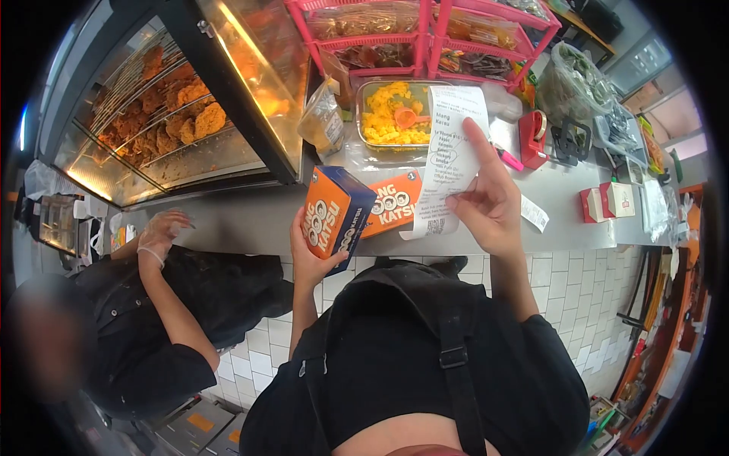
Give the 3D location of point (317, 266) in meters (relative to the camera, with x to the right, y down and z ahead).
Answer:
(-0.073, 0.053, 0.394)

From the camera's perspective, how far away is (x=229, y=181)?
49.3 cm

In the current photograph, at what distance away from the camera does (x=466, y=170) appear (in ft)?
0.631

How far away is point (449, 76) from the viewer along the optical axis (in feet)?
1.656

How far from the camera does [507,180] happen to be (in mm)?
171

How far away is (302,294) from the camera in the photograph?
401mm

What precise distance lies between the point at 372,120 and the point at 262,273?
634 mm

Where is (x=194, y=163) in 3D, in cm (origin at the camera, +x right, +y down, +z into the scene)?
(-45.2, -19.8, 49.9)

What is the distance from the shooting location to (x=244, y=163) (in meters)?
0.486

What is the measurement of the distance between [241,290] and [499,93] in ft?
3.085

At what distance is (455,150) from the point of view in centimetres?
18.4

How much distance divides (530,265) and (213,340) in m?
1.662

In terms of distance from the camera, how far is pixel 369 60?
1.707 ft

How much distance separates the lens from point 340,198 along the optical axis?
35.3cm

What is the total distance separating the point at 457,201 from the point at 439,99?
99mm

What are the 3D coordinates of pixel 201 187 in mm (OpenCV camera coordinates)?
(-416, -126, 500)
